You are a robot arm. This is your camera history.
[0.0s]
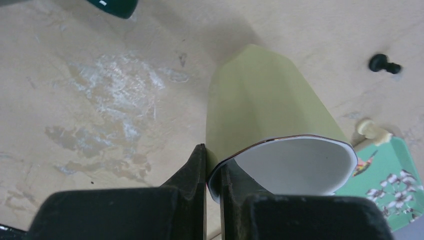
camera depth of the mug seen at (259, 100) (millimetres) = 116
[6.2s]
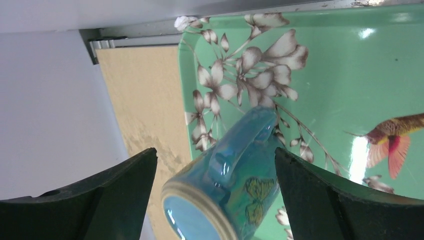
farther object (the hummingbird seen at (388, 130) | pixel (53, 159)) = pixel (53, 159)
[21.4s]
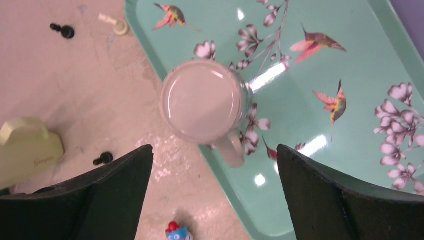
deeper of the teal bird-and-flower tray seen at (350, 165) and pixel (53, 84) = pixel (53, 84)
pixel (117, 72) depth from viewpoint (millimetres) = 348
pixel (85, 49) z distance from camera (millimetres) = 352
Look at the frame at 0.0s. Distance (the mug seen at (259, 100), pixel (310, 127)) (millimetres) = 29
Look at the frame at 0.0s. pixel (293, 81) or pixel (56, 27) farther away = pixel (56, 27)
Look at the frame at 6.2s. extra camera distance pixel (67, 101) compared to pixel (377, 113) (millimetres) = 230
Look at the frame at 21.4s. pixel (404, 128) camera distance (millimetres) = 289
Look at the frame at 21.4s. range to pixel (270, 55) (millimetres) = 306
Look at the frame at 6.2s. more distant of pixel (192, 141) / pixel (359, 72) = pixel (192, 141)
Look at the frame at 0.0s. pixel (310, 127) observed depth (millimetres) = 104
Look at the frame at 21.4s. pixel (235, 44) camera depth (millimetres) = 312
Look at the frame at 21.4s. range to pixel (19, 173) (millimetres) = 294
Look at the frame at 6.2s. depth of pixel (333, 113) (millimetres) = 187
